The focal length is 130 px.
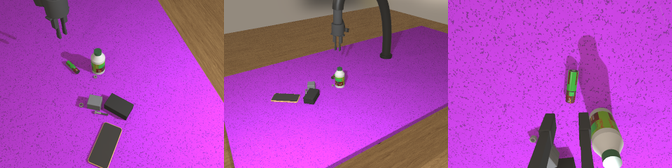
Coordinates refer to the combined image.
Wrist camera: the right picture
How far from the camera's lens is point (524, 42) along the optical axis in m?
0.266

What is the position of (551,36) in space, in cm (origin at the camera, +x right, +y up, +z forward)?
(-1.4, 9.1, 25.4)

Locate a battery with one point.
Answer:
(572, 86)

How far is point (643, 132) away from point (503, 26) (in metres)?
0.393

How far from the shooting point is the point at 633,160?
32.7 centimetres

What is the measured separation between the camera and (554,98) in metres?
0.298

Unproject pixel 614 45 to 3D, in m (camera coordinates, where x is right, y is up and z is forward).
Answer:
(0.108, 0.074, 0.240)

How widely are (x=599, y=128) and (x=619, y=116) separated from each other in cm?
9.2

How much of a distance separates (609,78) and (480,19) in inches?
10.83

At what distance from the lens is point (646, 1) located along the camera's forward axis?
0.207 m

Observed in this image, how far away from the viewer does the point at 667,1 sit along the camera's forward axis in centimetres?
20.2

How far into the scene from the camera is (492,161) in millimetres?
397

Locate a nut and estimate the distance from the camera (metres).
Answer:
(532,139), 0.346 metres

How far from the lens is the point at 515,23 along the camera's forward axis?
0.257 meters

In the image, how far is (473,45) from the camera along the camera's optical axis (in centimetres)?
28.5

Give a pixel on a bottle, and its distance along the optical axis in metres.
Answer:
[606,138], 0.206 metres
